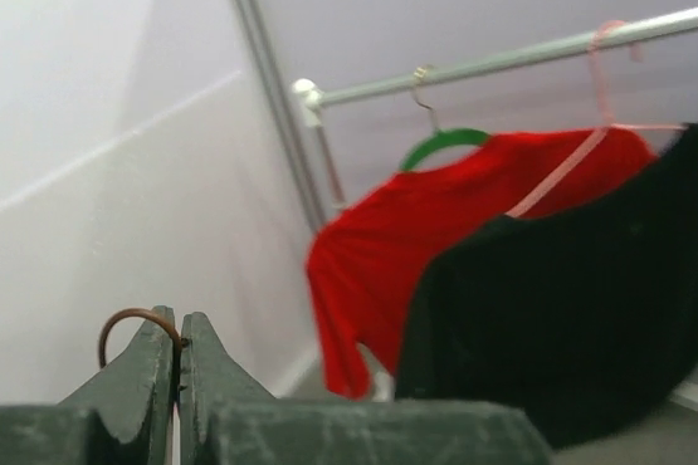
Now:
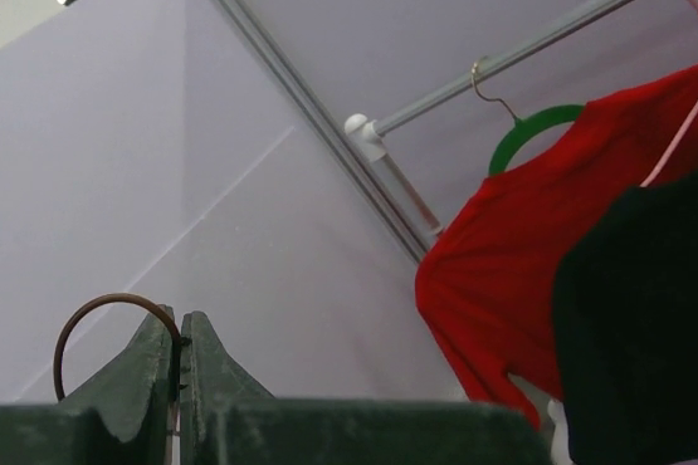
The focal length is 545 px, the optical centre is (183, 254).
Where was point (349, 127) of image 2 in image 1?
[294, 88]
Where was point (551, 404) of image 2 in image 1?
[380, 373]
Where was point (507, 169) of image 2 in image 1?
[415, 169]
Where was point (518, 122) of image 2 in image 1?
[437, 132]
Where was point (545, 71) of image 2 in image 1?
[471, 93]
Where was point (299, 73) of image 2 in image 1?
[264, 20]
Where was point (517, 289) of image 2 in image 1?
[388, 273]
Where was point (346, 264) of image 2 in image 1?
[252, 214]
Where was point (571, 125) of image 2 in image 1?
[474, 148]
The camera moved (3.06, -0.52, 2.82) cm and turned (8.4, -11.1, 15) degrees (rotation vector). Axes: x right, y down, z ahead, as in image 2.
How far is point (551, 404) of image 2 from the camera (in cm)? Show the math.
Same point in image 1: (380, 373)
Lens distortion: small
With the camera's turn undone = (380, 373) rotated by (-8.4, 11.1, -15) degrees = (560, 397)
Disparity in x = 560 - 551 = 9 px, too small to triangulate
Depth by eye ≈ 80.1 cm
